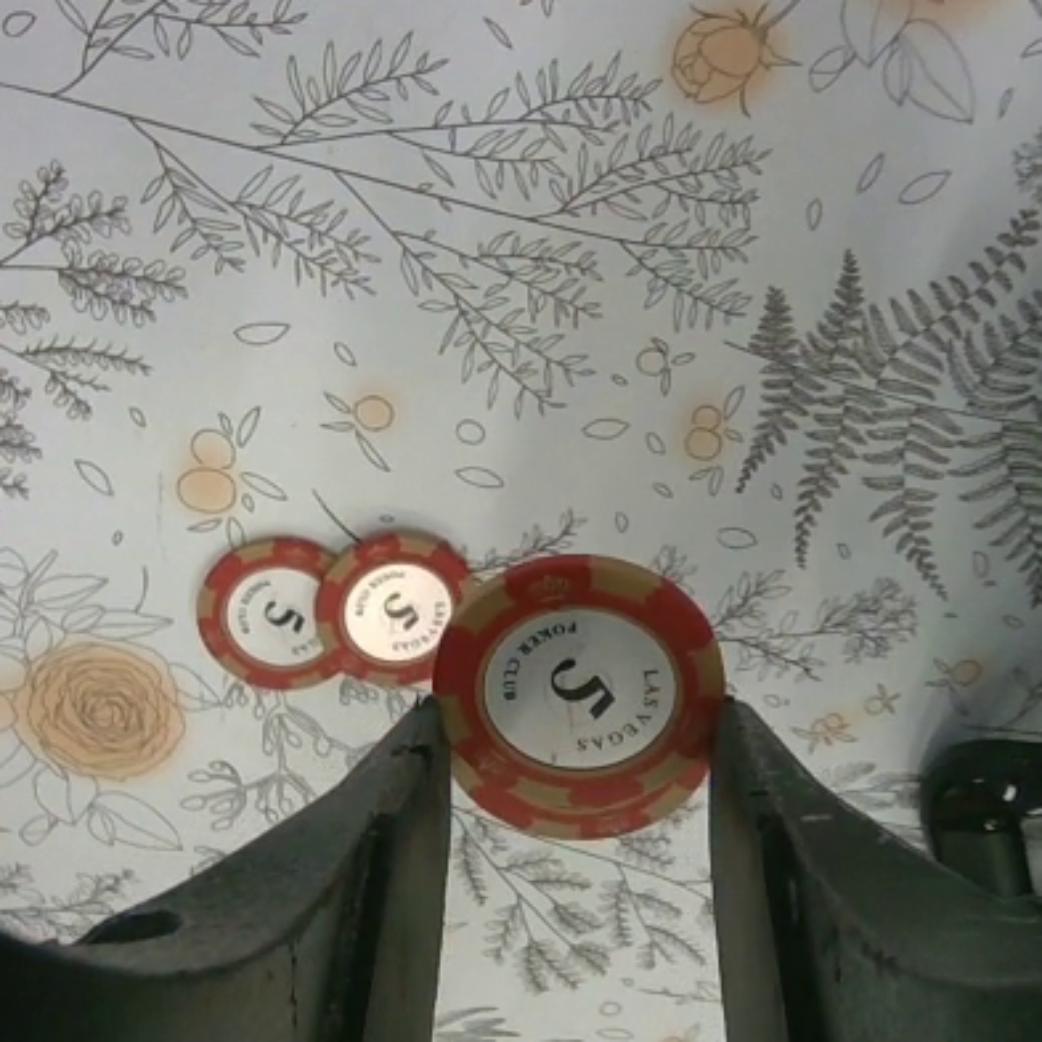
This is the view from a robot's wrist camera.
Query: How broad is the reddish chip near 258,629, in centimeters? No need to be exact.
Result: 3 cm
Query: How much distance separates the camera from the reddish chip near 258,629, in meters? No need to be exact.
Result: 0.25 m
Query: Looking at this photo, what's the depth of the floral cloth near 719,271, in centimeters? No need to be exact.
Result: 24 cm
